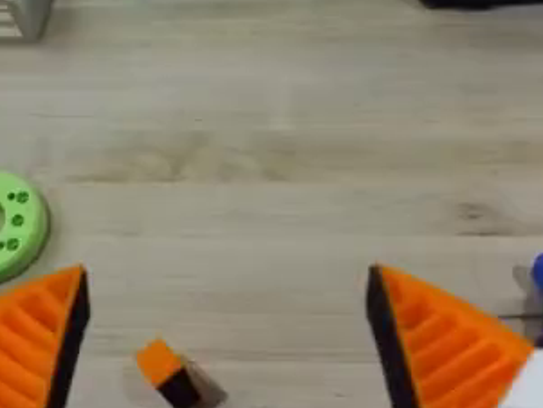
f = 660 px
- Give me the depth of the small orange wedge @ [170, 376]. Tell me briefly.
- It's roughly 0.342 m from the lens.
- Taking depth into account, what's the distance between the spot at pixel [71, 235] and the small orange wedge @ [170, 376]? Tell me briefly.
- Approximately 0.180 m.
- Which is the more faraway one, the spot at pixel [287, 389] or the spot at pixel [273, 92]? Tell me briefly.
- The spot at pixel [273, 92] lies farther out.
